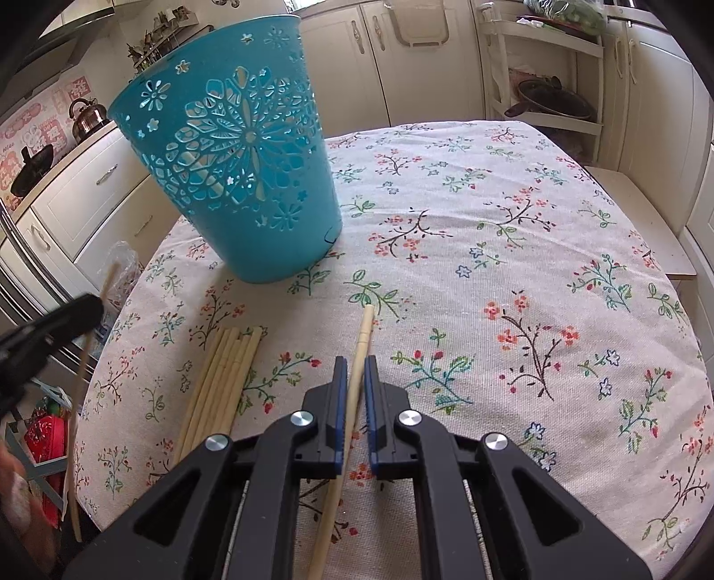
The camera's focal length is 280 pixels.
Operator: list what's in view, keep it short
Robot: gripper, wooden sticks, teal container, floral tablecloth, cabinets, kettle, pans, shelf unit
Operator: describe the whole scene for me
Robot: It's a kitchen with cream cabinets and a table covered in a white cloth with a floral print. A teal container with flower cut-outs stands on the table beside a row of thin wooden sticks, and the gripper in front has another stick between its jaws. A kettle sits on the counter at the left, and a shelf unit with a dark pan is at the back right.
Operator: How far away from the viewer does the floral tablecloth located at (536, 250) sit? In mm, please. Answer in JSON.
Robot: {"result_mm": 148}
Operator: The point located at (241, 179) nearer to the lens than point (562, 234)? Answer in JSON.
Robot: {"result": true}
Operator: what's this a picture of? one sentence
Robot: A black gripper holds a thin wooden stick over a kitchen table with a floral cloth, near a teal cut-out container and a row of similar sticks.
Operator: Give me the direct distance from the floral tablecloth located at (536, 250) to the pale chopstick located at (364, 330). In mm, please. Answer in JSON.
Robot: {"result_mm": 121}
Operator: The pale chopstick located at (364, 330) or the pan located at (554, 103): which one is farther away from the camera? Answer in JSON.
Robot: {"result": "pan"}
